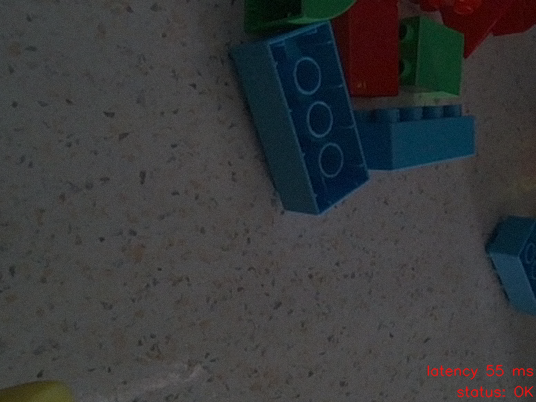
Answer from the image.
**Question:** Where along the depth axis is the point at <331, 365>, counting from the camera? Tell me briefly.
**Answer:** About 24.1 centimeters from the camera.

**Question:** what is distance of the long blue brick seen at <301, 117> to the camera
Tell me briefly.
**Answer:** Depth: 19.1 centimeters.

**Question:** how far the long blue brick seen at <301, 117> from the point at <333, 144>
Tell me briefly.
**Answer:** Roughly 1.8 centimeters in a straight line.

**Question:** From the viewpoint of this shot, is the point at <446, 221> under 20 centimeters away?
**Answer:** No

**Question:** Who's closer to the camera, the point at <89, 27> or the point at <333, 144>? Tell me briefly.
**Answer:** the point at <89, 27>

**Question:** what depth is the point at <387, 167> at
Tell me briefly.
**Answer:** Roughly 21.0 centimeters from the viewpoint.

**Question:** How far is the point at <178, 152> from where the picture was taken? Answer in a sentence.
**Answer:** It's 18.5 centimeters away.

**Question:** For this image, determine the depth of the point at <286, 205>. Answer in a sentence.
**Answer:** It's roughly 20.6 centimeters from the lens.

